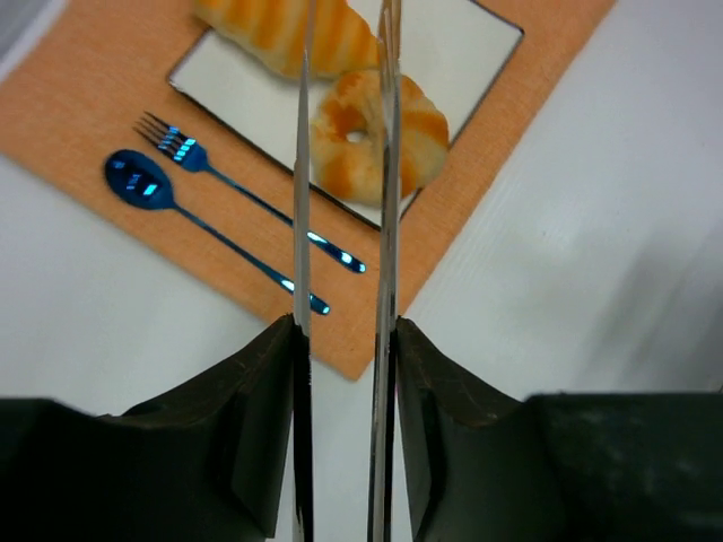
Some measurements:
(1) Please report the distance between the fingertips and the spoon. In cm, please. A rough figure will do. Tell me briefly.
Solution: Roughly 28 cm.
